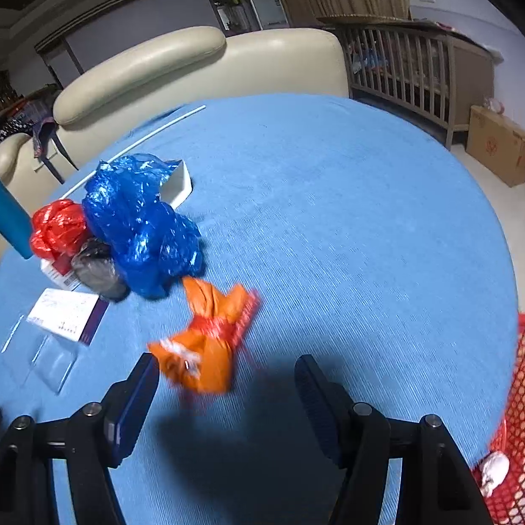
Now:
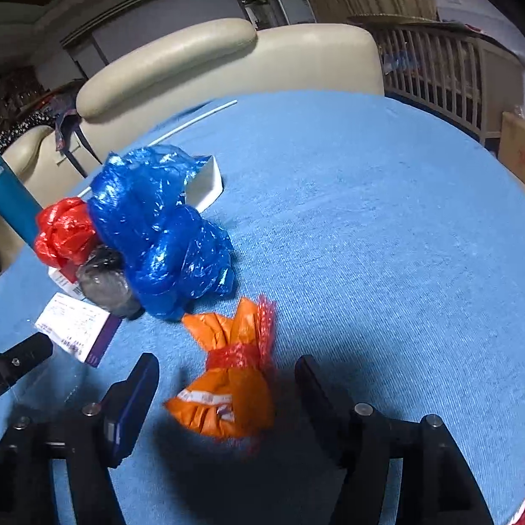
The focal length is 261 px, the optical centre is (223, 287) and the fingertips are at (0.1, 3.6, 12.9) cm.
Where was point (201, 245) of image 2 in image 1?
[174, 232]
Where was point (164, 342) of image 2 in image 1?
[147, 316]
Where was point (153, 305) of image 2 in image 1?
[138, 283]
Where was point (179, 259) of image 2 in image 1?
[158, 243]
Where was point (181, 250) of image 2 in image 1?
[159, 236]
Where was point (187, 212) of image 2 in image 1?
[163, 207]
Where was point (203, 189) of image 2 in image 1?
[176, 189]
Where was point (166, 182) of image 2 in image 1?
[145, 184]
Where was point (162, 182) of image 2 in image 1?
[142, 184]
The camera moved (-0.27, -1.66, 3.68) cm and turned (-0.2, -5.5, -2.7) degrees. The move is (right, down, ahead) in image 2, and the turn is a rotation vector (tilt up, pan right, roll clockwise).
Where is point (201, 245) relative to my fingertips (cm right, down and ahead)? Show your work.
Match in image 1: (174, 232)
Lens distortion: small
Corrected for the turn = (174, 232) rotated by (0.2, 5.5, 2.7) degrees = (202, 230)
Shift in y = 230 - 245 = -15 px
Pixels from centre = 230 - 287 = -57 px
Depth = (focal length * move down - pixels from centre * move ahead) / shift = (261 * (-1.66) - (-57) * 3.68) / (-15) = (-433.26 - (-209.76)) / (-15) = -223.5 / (-15) = 14.9 cm
Right of the camera = (x - centre x) * depth / focal length = (201 - 223) * 14.9 / 261 = -1.3 cm
Down from the camera = (y - centre y) * depth / focal length = (245 - 287) * 14.9 / 261 = -2.4 cm
From the fingertips = (right, down, depth) - fingertips = (-1.3, -2.4, 14.9) - (0.1, 3.6, 12.9) = (-1.4, -6.0, 2.0) cm
Between the fingers? no
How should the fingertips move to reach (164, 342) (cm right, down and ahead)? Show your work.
Match in image 1: (147, 316)
Lens distortion: small
Corrected for the turn = (147, 316) rotated by (0.2, 5.5, 2.7) degrees = (172, 311)
Shift in y = 311 - 342 = -31 px
Pixels from centre = 311 - 287 = 24 px
Depth = (focal length * move down - pixels from centre * move ahead) / shift = (261 * (-1.66) - 24 * 3.68) / (-31) = (-433.26 - 88.32) / (-31) = -521.58 / (-31) = 16.8 cm
Right of the camera ≈ -4.0 cm
Down from the camera ≈ 3.7 cm
From the fingertips = (right, down, depth) - fingertips = (-4.0, 3.7, 16.8) - (0.1, 3.6, 12.9) = (-4.1, 0.1, 3.9) cm
Between the fingers? no
